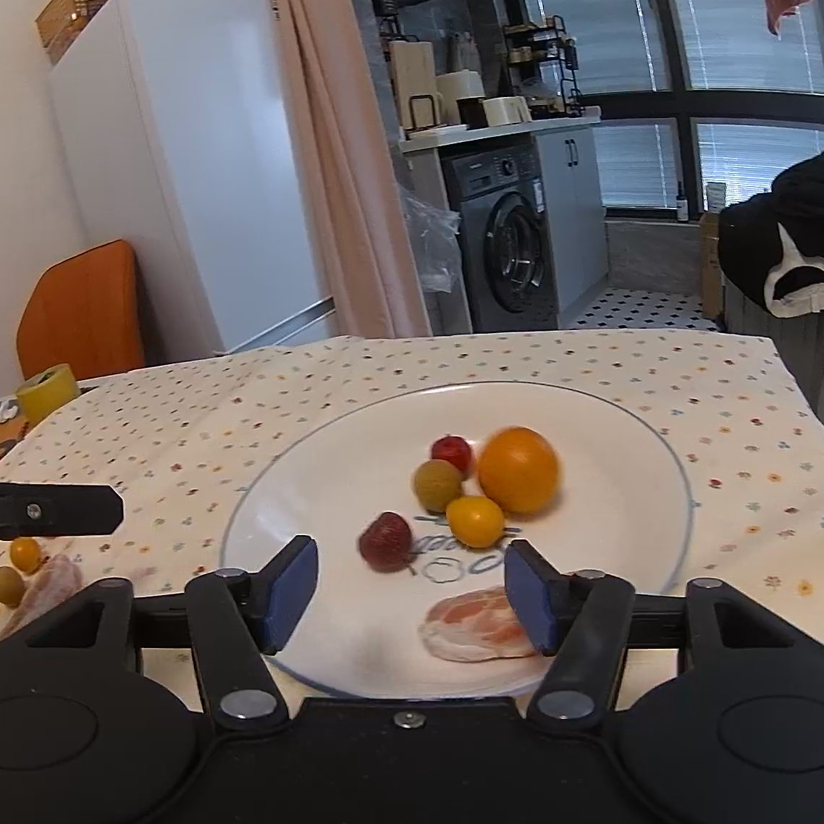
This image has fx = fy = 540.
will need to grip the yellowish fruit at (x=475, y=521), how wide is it 2.6 cm
